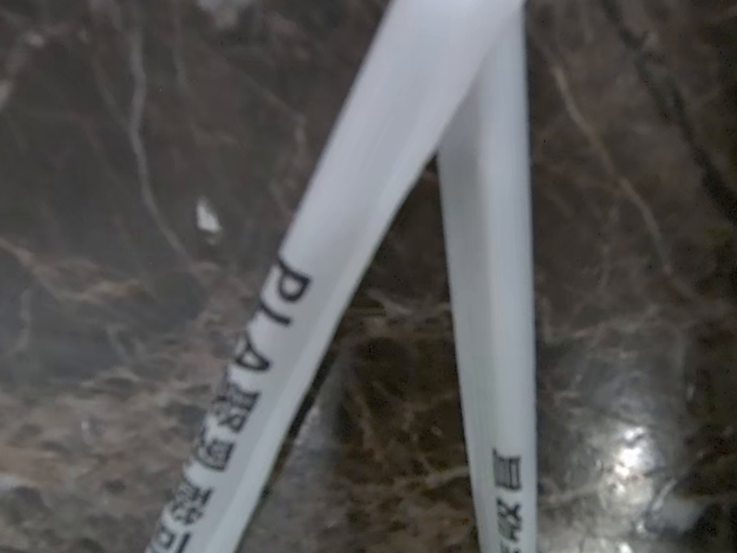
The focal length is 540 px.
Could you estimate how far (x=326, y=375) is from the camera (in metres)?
0.08

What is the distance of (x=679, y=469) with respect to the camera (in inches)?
2.97

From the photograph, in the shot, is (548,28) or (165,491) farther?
(165,491)

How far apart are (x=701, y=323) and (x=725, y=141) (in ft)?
0.08

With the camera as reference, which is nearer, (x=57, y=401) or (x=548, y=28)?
(x=548, y=28)

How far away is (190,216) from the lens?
7.9 centimetres

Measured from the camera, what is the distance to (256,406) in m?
0.08

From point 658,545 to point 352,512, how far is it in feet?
0.17

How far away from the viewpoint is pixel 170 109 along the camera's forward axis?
0.251 ft

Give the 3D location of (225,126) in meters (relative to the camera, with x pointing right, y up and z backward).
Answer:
(-0.016, 0.017, -0.076)

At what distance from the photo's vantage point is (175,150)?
78mm

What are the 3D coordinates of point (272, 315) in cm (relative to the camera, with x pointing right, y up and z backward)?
(-1.2, -0.5, -7.8)

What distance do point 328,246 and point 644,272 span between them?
0.04 m

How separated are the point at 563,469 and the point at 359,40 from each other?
63 millimetres

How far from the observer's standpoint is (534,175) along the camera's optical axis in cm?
7.0

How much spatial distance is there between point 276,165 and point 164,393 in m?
0.04

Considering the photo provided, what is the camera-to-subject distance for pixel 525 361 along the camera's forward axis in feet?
0.24

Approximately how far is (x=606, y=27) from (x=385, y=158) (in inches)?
1.22

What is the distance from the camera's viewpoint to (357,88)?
2.79 inches

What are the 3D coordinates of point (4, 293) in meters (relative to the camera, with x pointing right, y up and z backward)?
(-0.045, -0.003, -0.085)
